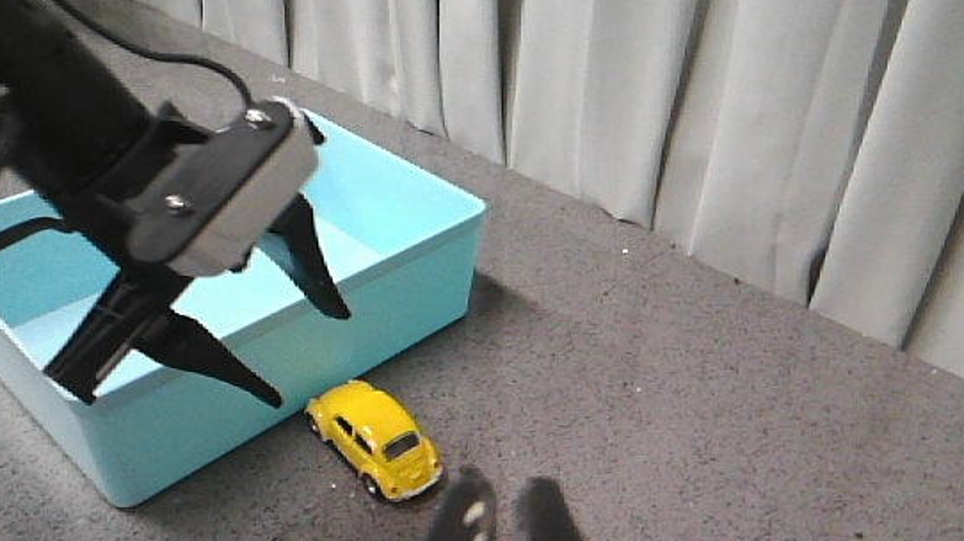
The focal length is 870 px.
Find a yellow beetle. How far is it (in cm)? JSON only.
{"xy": [379, 438], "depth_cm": 53.9}
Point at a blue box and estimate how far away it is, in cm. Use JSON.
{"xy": [392, 214], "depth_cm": 72.4}
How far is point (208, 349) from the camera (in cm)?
38.5
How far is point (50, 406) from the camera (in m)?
0.513
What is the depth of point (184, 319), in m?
0.371
